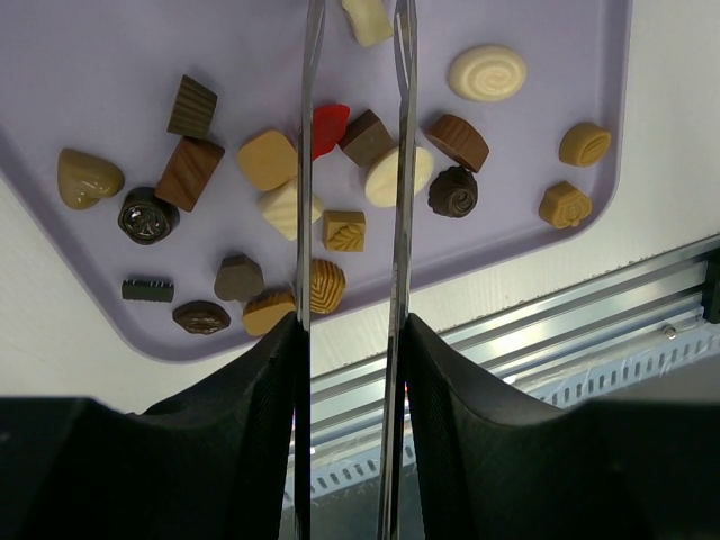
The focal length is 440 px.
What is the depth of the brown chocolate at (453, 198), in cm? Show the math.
True span ≈ 2.8 cm
Endpoints: (453, 167), (453, 217)
Span in pixels = 217 - 167 = 50 px
Depth = focal length * true span / span in pixels = 440 * 2.8 / 50 = 24.6 cm
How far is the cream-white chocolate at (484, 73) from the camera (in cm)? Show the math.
True span ≈ 3.8 cm
Endpoints: (449, 73), (525, 73)
Span in pixels = 525 - 449 = 76 px
Depth = focal length * true span / span in pixels = 440 * 3.8 / 76 = 22.0 cm
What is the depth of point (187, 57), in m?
0.198
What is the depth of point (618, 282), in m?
0.323
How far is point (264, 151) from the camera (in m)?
0.215
